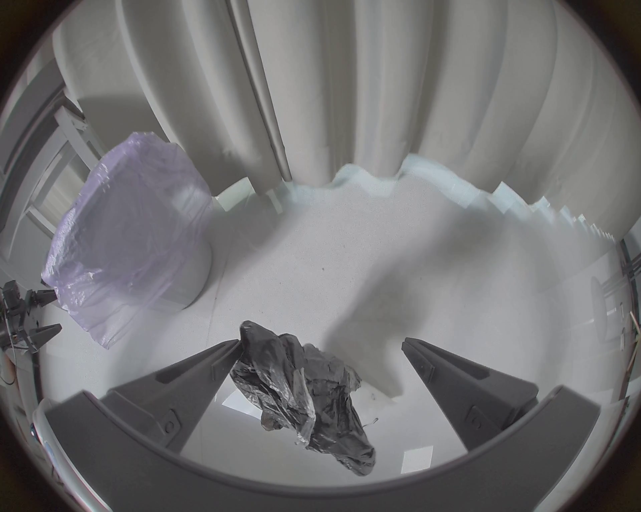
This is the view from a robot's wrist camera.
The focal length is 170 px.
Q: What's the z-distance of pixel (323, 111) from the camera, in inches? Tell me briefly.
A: Relative to the camera, pixel (323, 111) sits at a depth of 8.3 in.
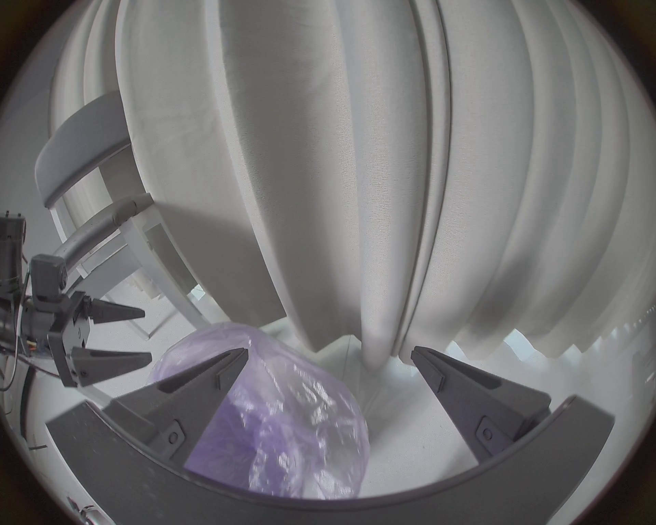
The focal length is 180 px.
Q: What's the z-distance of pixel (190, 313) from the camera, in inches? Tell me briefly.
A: Relative to the camera, pixel (190, 313) sits at a depth of 10.3 in.
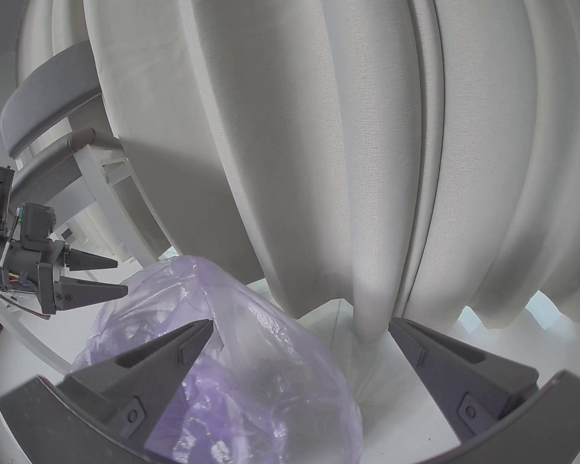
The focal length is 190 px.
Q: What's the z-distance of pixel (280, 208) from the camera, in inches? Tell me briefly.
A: Relative to the camera, pixel (280, 208) sits at a depth of 9.0 in.
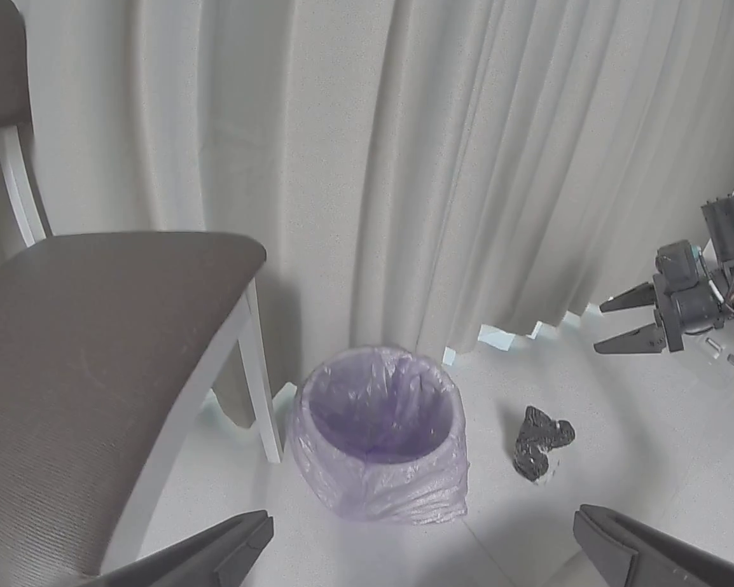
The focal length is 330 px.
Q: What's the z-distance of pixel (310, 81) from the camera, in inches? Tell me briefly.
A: Relative to the camera, pixel (310, 81) sits at a depth of 17.4 in.
